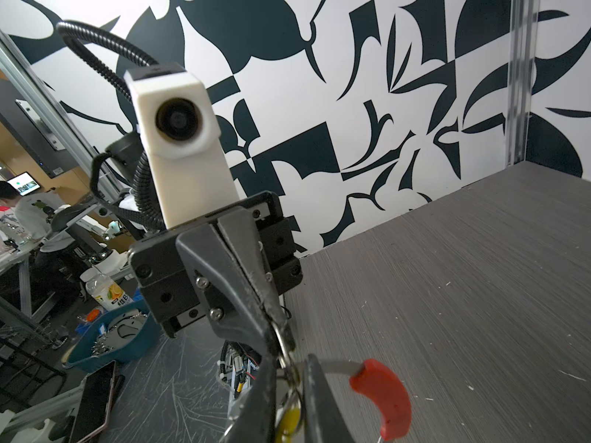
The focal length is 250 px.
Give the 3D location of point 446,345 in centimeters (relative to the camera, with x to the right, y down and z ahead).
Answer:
(24.2, 18.8, 40.1)

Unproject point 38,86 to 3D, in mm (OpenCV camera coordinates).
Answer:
(-536, -265, 511)

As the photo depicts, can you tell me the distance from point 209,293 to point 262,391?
0.252 ft

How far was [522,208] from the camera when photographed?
1.826ft

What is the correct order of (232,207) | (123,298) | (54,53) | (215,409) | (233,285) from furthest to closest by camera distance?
(123,298) > (54,53) > (215,409) > (232,207) > (233,285)

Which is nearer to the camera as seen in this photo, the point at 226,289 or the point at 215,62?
the point at 226,289

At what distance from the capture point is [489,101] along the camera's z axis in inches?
25.82

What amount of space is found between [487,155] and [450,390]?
63.7 centimetres

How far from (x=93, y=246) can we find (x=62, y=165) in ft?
2.097

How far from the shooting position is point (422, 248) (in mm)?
574

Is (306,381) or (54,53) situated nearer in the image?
(306,381)

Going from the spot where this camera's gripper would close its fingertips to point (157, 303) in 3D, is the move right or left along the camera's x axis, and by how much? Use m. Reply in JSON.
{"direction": "left", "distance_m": 0.081}

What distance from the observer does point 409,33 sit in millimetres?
565

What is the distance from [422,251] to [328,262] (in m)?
0.223

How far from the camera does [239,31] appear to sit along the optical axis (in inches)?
20.45

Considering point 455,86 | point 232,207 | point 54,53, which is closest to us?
point 232,207

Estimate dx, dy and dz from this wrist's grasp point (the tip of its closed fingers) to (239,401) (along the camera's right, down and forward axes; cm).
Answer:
(-9.9, 25.6, 35.3)

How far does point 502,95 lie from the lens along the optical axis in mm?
653

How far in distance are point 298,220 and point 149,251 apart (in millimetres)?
618

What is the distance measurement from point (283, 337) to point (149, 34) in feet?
2.103

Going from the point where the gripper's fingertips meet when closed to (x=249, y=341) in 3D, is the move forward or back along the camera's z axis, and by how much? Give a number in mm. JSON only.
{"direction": "forward", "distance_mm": 22}

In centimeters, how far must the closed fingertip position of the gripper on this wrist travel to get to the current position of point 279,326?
1.5

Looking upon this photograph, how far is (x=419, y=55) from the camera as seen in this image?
1.927ft

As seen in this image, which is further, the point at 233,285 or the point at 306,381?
the point at 233,285

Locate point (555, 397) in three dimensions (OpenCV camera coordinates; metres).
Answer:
(0.323, 0.204, 0.312)

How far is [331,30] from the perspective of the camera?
541 millimetres

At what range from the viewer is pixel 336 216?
2.484 ft
